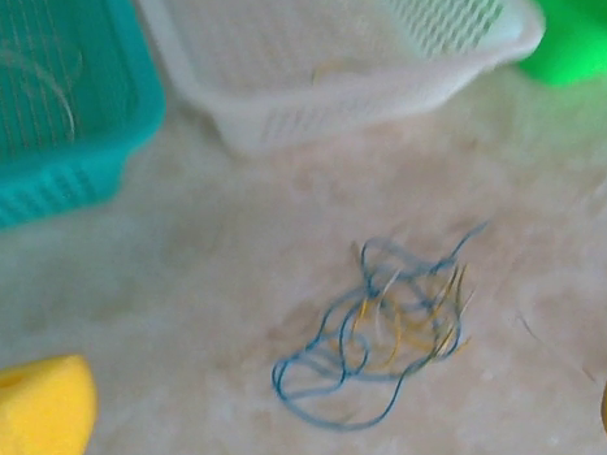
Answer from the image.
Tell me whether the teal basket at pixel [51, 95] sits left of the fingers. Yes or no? yes
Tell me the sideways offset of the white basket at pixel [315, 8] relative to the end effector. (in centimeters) It comes to 3 centimeters left.
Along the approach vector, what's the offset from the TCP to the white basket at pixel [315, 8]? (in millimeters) About 431 millimeters.
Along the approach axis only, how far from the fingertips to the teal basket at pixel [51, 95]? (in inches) 12 inches ahead.
